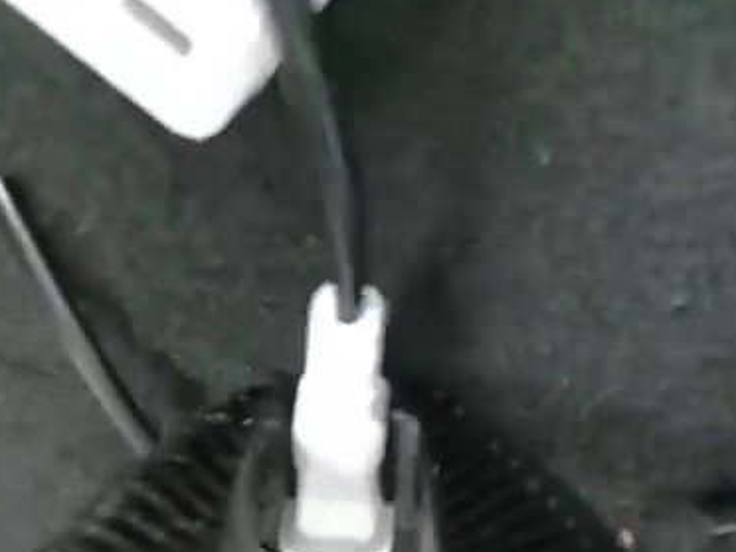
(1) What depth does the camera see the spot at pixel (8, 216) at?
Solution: Maybe 12.2 centimeters.
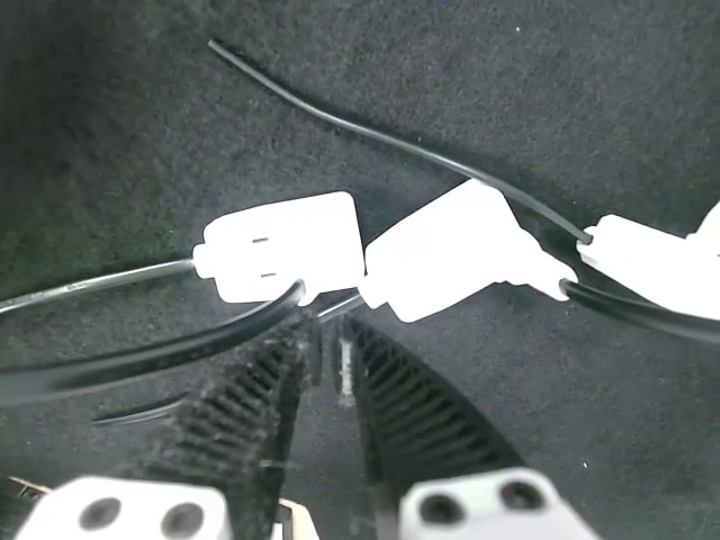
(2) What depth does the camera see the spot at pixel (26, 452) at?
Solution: Maybe 22.0 centimeters.
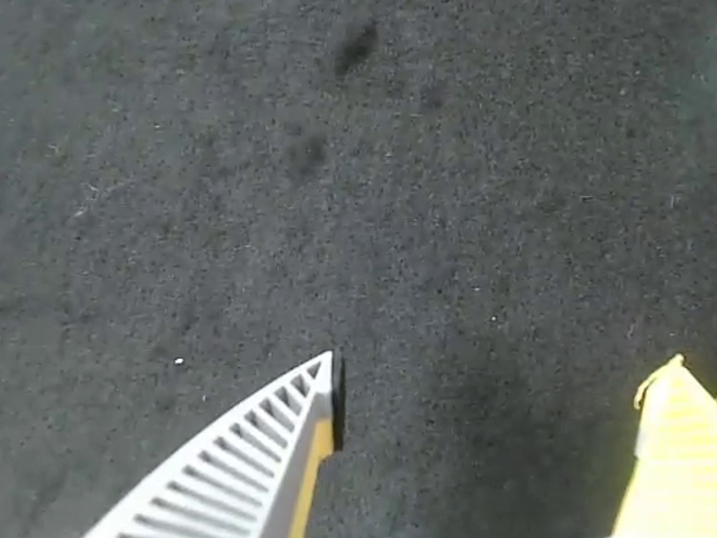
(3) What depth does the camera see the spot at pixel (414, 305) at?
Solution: Maybe 17.8 centimeters.
